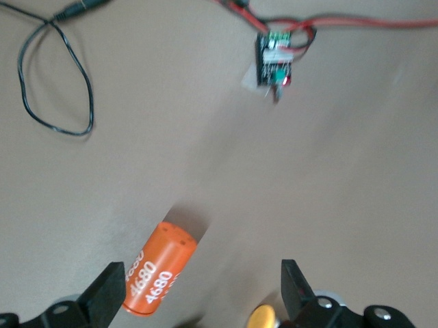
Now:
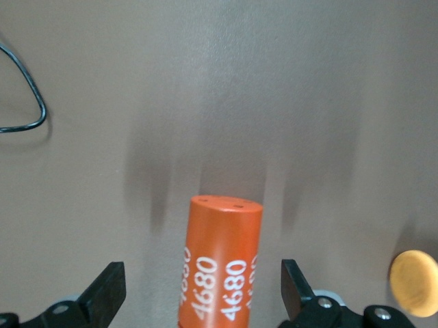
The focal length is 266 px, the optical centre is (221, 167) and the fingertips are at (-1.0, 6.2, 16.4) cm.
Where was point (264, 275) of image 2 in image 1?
[179, 284]
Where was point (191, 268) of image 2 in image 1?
[140, 264]
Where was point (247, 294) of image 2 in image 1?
[164, 292]
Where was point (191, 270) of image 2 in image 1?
[139, 266]
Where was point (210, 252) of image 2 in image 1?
[155, 261]
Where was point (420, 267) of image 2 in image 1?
[265, 317]
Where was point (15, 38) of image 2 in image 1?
[93, 66]
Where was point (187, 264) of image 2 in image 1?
[138, 261]
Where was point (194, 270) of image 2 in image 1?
[141, 266]
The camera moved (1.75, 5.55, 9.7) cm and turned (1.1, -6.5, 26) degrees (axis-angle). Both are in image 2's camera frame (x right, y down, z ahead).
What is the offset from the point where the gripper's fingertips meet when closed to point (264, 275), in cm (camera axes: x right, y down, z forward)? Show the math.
Match in image 1: (179, 284)
Lens distortion: small, but the shift is too small to rely on once the turn is undone
Depth by eye ≈ 18.8 cm
Right of the camera = (x - centre x) * depth / focal length = (264 - 221) * 18.8 / 266 = 3.0 cm
Down from the camera = (y - centre y) * depth / focal length = (275 - 167) * 18.8 / 266 = 7.6 cm
From the fingertips = (right, down, depth) - fingertips = (3.0, 7.6, 18.8) - (-1.0, 6.2, 16.4) = (4.0, 1.4, 2.4) cm
Between the fingers? no
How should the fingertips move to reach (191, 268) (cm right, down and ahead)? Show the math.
Match in image 1: (140, 264)
Lens distortion: small
Corrected for the turn = (140, 264) rotated by (-1.1, 6.5, -26) degrees = (221, 287)
Disparity in x = 221 - 191 = 30 px
Pixels from centre = 221 - 221 = 0 px
Depth = (focal length * move right - pixels from centre * move ahead) / disparity = (266 * 1.75 - 0 * 9.7) / 30 = (465.5 - 0) / 30 = 465.5 / 30 = 15.5 cm
Right of the camera = (x - centre x) * depth / focal length = (191 - 221) * 15.5 / 266 = -1.7 cm
Down from the camera = (y - centre y) * depth / focal length = (268 - 167) * 15.5 / 266 = 5.9 cm
From the fingertips = (right, down, depth) - fingertips = (-1.7, 5.9, 15.5) - (-1.0, 6.2, 16.4) = (-0.7, -0.3, -0.9) cm
Between the fingers? yes
